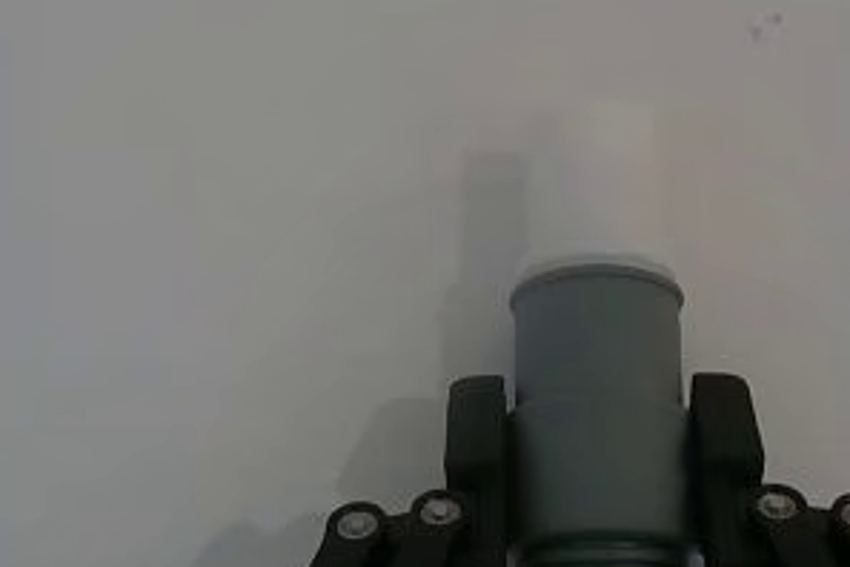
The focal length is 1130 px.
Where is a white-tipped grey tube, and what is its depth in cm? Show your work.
Pixel: (602, 499)
Endpoints: (517, 381), (681, 377)
Span in the image = √((681 − 517)² + (381 − 377)²) = 164 px
True span ≈ 2.4 cm
Depth = focal length × true span / span in the image = 1130 × 2.4 / 164 = 16.5 cm
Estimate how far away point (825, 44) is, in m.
0.24
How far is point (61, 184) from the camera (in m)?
0.20
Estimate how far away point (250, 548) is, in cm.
17.9
